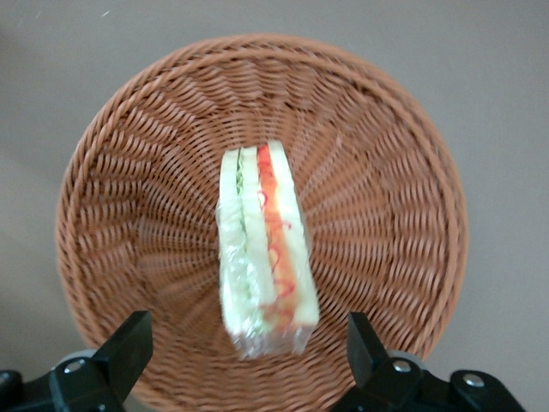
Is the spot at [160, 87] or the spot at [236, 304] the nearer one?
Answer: The spot at [236, 304]
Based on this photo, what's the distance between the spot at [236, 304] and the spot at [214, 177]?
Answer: Roughly 13.4 cm
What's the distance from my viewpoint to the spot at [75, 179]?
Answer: Roughly 23.4 cm
